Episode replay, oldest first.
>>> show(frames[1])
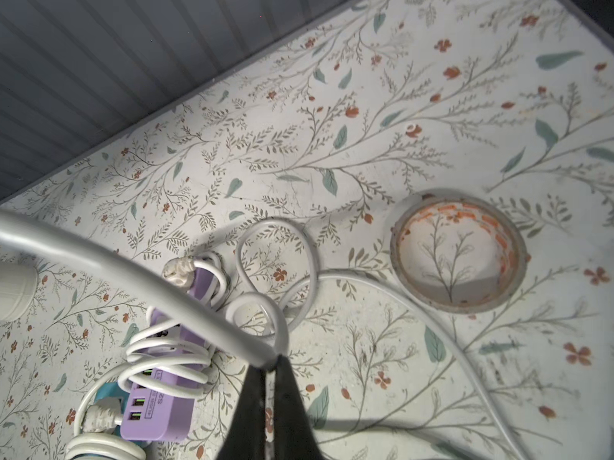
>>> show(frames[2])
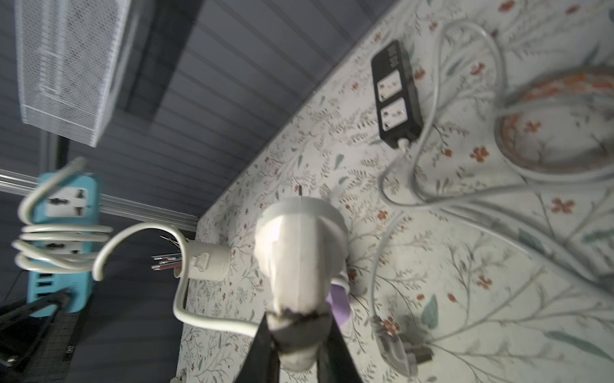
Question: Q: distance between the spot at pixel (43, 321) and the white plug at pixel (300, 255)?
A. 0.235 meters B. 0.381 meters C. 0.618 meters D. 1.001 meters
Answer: B.

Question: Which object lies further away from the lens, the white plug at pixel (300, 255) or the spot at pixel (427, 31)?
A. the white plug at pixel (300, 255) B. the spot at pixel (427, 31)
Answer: B.

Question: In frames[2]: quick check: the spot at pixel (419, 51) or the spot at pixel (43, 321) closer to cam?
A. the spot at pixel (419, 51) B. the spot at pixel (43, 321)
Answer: B.

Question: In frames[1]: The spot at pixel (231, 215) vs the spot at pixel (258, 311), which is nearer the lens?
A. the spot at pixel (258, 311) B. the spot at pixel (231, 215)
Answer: A.

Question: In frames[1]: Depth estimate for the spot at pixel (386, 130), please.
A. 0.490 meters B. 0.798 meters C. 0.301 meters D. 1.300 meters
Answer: C.

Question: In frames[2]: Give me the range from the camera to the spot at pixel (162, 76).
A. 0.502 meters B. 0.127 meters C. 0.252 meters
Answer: A.

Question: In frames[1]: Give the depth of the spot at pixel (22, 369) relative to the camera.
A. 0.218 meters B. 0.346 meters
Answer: B.

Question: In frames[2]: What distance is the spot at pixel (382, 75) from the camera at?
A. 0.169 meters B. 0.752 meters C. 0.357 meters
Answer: C.

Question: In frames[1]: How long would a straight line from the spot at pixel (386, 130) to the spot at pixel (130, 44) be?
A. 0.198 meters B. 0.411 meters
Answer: B.

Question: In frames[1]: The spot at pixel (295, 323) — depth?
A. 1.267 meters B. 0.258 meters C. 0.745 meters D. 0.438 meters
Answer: B.

